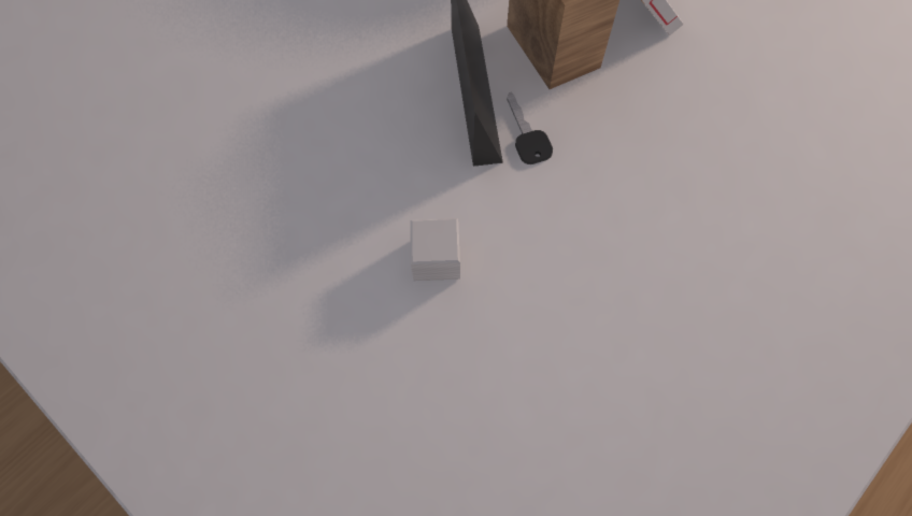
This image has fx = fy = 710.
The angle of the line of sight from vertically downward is 23 degrees.
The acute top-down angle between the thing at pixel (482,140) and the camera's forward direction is 6 degrees.
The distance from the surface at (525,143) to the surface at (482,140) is 4.2 cm.
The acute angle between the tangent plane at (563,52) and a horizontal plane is 90 degrees.
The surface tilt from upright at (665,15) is 0 degrees.
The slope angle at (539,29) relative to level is 90 degrees.
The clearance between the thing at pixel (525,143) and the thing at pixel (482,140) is 1.0 cm.
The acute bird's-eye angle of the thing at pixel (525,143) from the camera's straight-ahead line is 18 degrees.
